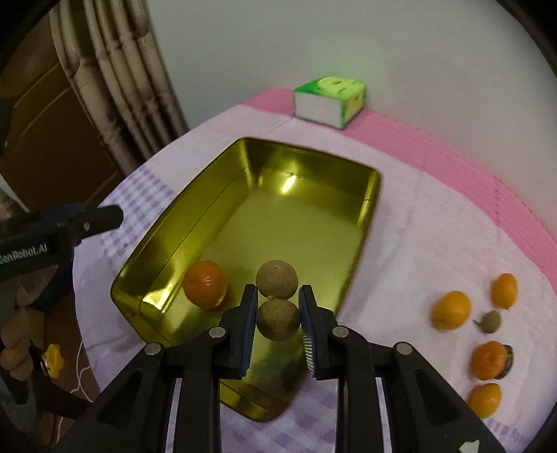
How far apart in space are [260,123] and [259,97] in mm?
155

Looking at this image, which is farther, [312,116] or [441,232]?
[312,116]

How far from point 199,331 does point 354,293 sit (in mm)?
142

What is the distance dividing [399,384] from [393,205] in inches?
8.57

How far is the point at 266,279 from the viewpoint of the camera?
0.115 meters

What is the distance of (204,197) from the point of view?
230 mm

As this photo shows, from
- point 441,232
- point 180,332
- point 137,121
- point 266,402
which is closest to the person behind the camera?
point 266,402

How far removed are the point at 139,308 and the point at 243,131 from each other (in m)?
0.319

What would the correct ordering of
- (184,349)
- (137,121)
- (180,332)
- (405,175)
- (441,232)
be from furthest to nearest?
(137,121)
(405,175)
(441,232)
(180,332)
(184,349)

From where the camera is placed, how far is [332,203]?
0.230 m

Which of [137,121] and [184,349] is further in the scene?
[137,121]

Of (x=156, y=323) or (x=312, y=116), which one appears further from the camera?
(x=312, y=116)

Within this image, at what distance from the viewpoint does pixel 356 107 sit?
0.330 meters

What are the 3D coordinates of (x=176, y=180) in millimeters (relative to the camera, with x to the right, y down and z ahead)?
(-150, -85, 286)

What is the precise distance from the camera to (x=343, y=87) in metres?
0.294

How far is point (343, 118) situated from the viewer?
0.998ft

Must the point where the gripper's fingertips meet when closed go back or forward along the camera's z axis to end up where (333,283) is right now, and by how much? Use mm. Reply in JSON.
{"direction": "forward", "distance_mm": 54}

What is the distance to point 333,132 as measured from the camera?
31.6 cm

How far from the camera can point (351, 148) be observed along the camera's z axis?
11.43 inches

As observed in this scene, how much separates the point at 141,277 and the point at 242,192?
15.1cm

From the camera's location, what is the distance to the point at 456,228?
7.70 inches

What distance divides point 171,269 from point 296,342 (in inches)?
5.76

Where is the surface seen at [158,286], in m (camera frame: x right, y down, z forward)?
(-0.124, 0.052, 0.197)

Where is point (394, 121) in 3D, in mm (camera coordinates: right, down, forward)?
(233, -230, 333)

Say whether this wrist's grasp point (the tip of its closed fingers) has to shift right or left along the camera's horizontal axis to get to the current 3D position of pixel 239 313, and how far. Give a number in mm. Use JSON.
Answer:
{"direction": "left", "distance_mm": 18}

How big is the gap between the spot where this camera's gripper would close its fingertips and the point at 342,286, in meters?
0.077

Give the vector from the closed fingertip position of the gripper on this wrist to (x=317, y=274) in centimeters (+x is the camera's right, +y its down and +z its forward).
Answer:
(3.6, -0.3, 6.0)
